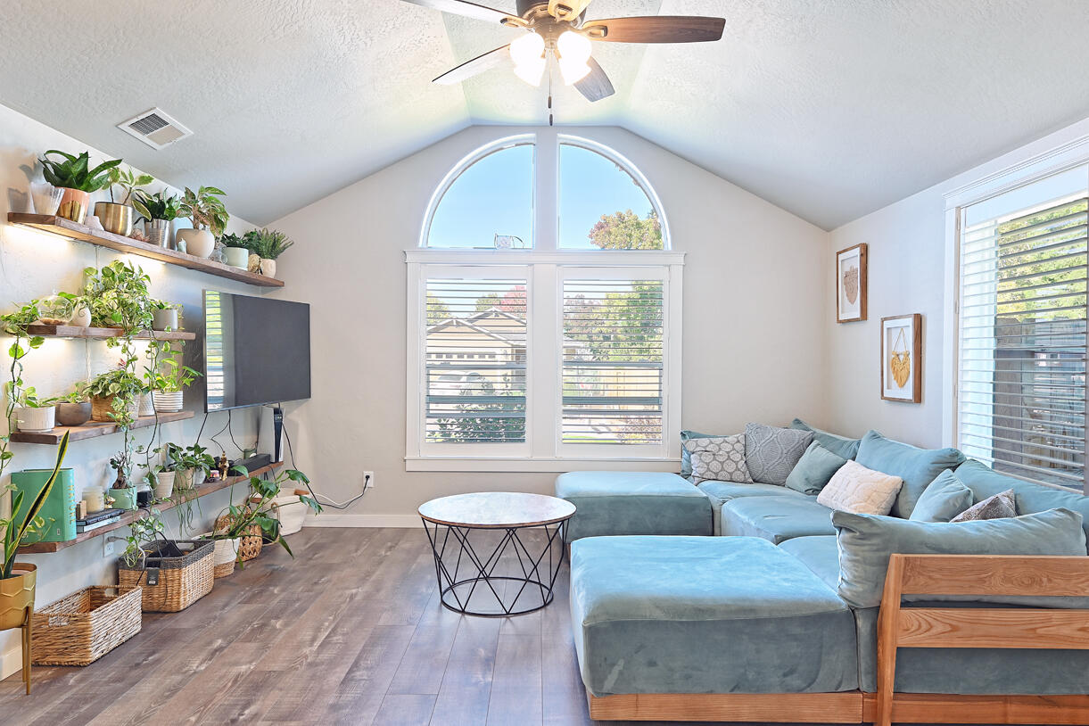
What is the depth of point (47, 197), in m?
2.95
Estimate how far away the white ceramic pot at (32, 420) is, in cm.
282.2
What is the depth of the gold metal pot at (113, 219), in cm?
326.0
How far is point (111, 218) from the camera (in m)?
3.19
